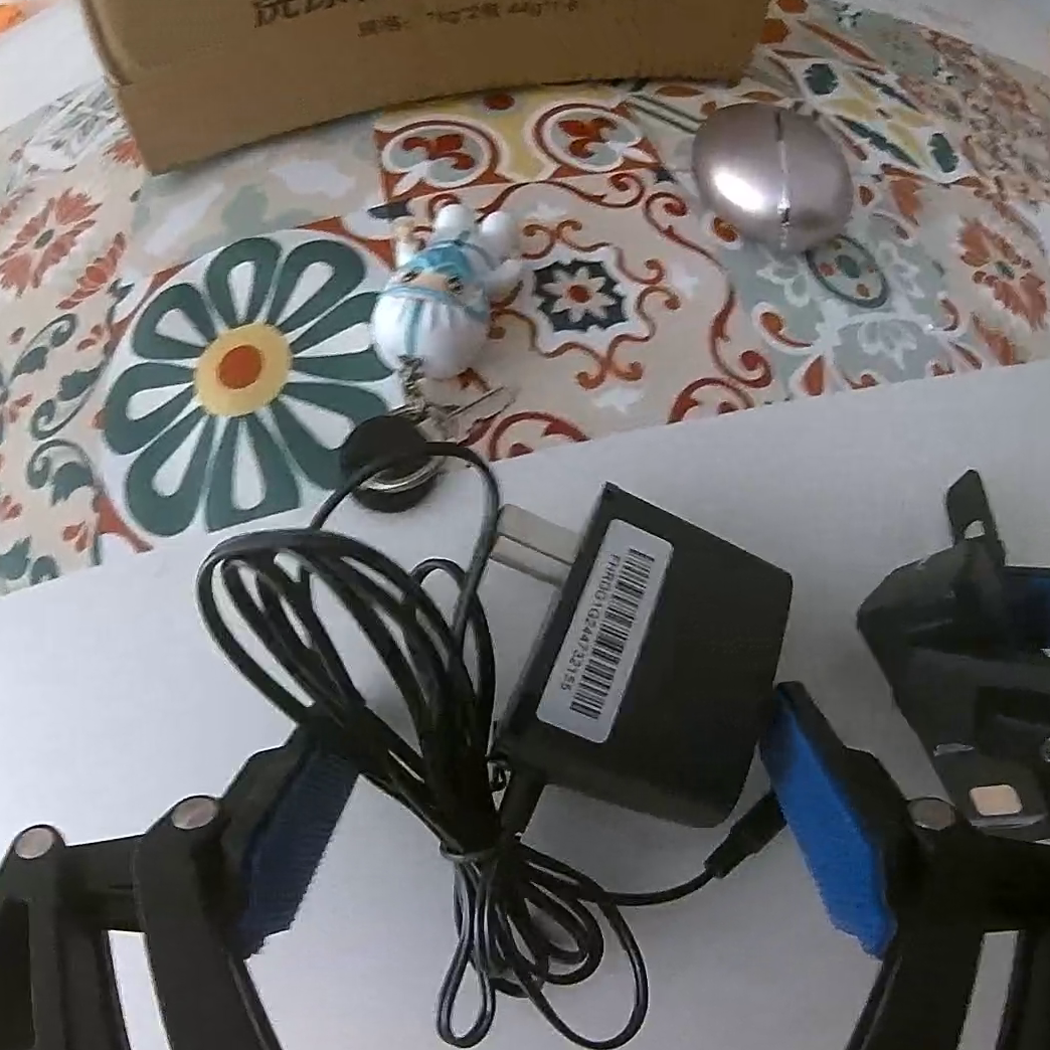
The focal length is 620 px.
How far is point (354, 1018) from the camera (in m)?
0.097
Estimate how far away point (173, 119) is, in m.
0.137
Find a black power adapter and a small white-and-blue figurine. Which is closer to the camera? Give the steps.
Black power adapter: at (645, 699), depth ~ 9.3 cm
Small white-and-blue figurine: at (431, 314), depth ~ 12.2 cm
Comparison: 9.3 < 12.2
Answer: black power adapter
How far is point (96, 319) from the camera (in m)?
0.143
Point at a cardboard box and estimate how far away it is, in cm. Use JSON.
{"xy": [426, 9], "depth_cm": 13.7}
